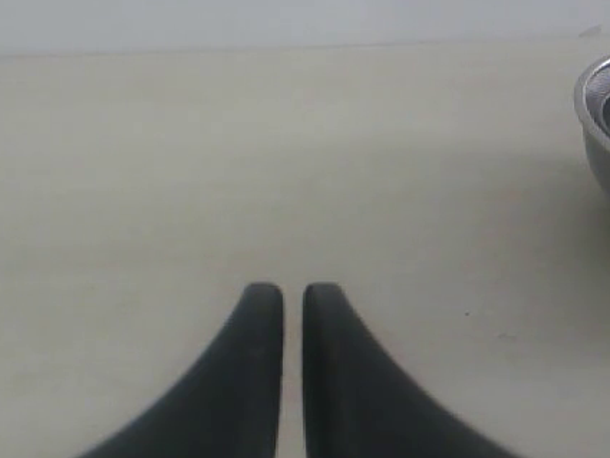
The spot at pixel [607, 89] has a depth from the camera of 17.9 inches.
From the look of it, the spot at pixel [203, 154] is 20.3 inches from the camera.
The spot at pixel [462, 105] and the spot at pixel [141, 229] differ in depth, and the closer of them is the spot at pixel [141, 229].
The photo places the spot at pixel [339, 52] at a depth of 26.2 inches.
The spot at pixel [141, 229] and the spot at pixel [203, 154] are 3.7 inches apart.
